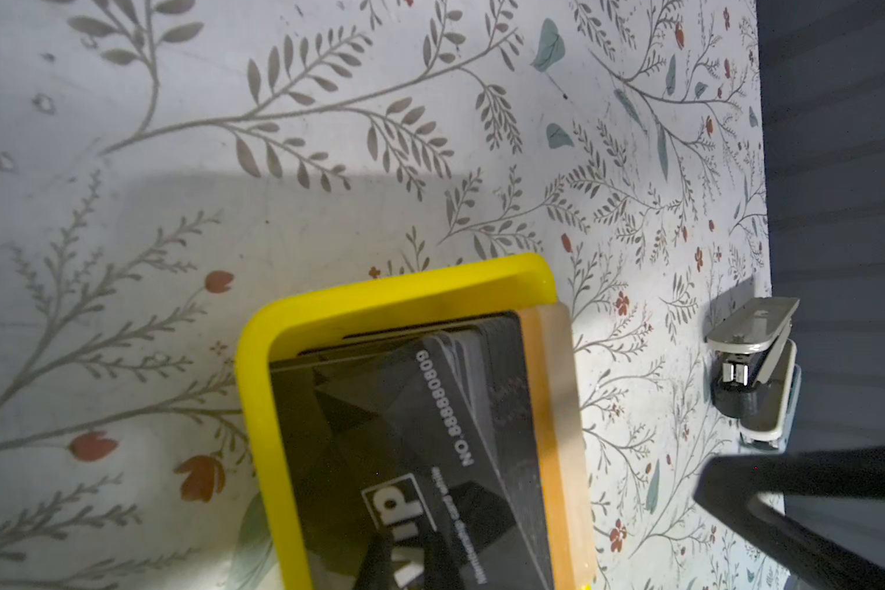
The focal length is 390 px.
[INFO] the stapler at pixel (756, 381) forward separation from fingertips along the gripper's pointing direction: 19.1 centimetres.
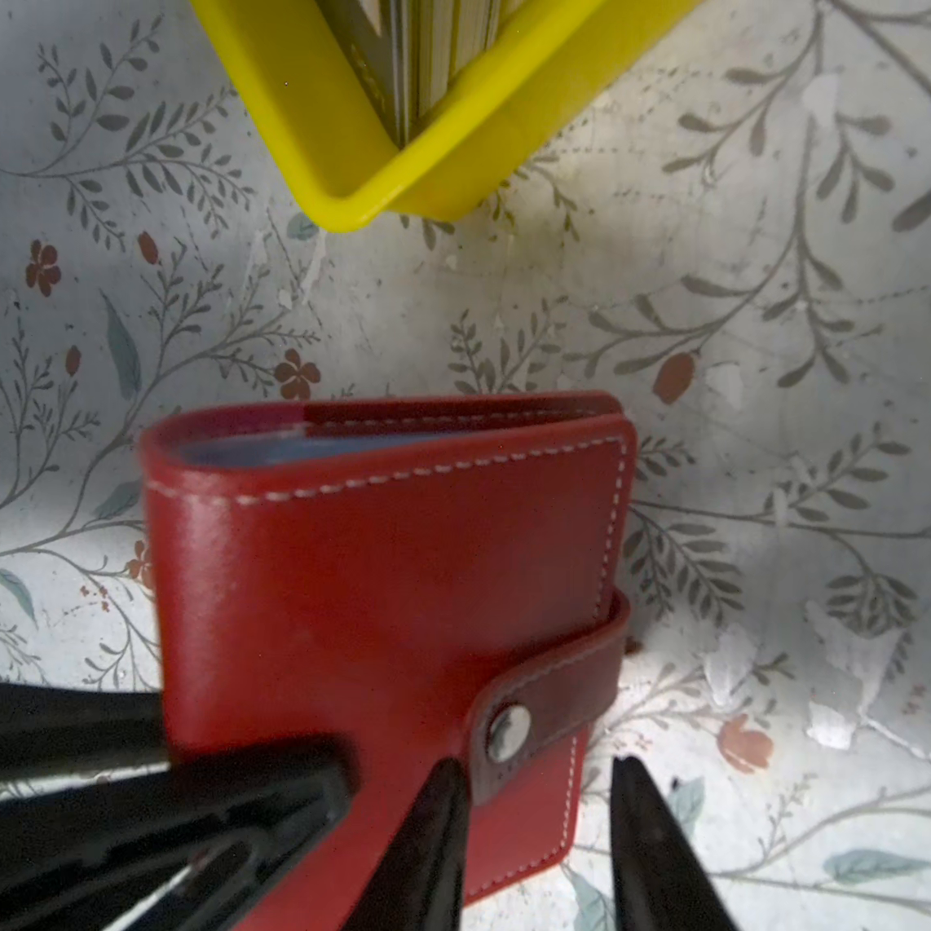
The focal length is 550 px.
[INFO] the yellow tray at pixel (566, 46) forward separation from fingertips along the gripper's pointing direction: 3.7 centimetres.
